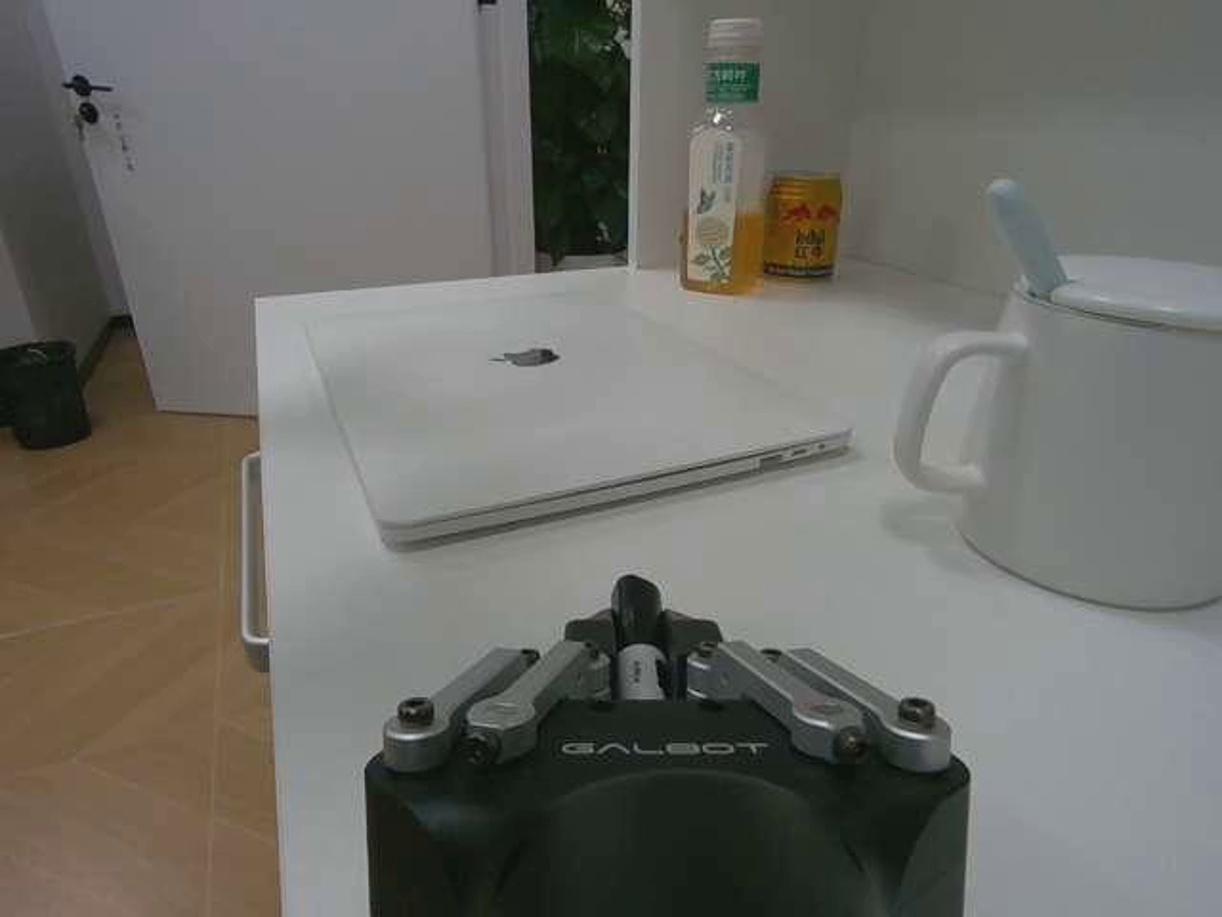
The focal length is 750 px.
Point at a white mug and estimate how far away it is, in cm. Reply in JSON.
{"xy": [1098, 449], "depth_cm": 22.3}
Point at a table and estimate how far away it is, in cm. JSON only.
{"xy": [764, 612], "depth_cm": 23.8}
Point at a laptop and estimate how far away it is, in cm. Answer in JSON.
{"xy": [556, 405], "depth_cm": 36.2}
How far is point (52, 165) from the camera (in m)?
2.423
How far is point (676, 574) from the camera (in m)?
0.257
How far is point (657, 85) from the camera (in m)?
0.656
